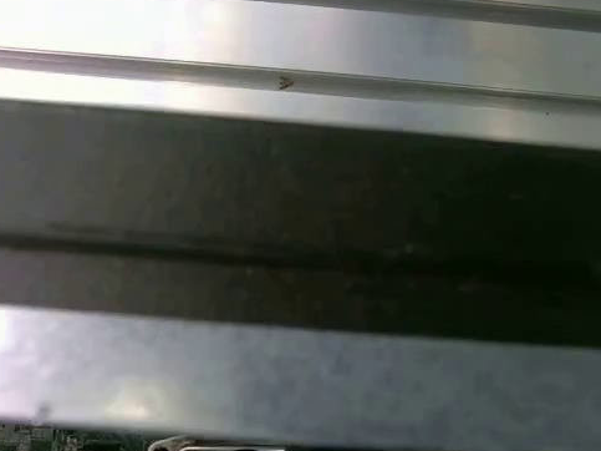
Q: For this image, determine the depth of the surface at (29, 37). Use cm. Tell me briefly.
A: Looks like 21.2cm.
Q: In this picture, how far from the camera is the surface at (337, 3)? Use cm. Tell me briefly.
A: Estimated at 21.5cm.
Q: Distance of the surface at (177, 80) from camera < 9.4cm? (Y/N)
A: N
